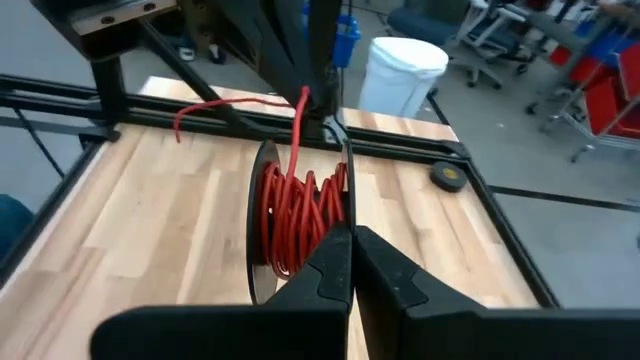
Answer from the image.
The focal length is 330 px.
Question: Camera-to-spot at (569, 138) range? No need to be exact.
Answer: 2.9 meters

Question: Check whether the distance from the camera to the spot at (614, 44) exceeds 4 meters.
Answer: no

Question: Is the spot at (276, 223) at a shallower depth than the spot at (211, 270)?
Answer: yes

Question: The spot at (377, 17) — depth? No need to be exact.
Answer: 4.1 meters

